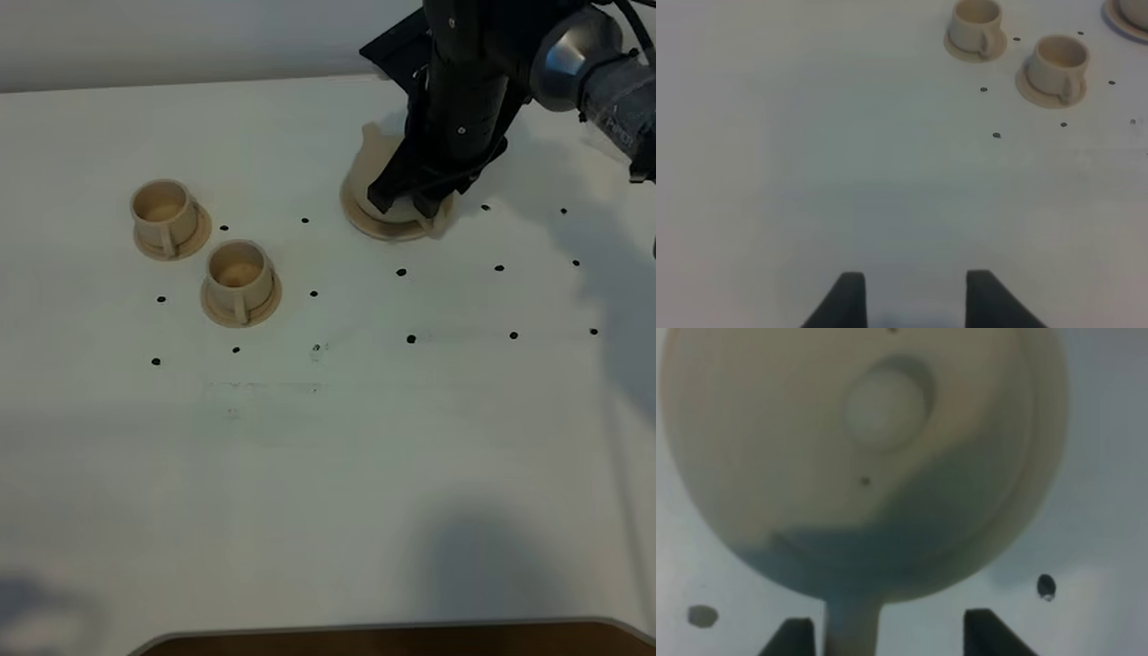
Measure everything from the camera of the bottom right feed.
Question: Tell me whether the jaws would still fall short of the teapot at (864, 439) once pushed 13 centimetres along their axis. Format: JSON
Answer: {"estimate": false}

